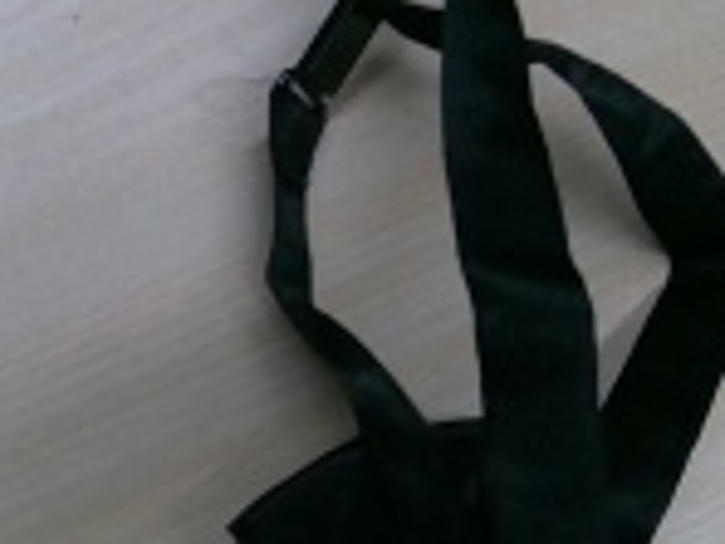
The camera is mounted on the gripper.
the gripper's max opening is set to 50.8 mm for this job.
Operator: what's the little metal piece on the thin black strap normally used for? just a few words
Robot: fastening or adjusting the strap
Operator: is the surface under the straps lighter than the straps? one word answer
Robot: yes
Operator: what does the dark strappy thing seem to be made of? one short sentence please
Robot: it looks like it's made of black fabric.
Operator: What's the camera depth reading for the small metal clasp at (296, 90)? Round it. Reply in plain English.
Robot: The depth of the small metal clasp at (296, 90) is 18 cm.
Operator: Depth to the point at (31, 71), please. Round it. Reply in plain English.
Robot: The estimated depth of the point at (31, 71) from the camera is 18 cm.
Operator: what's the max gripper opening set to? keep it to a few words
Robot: 50.8 mm
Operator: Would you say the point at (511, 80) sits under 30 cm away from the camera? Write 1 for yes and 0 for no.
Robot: 1
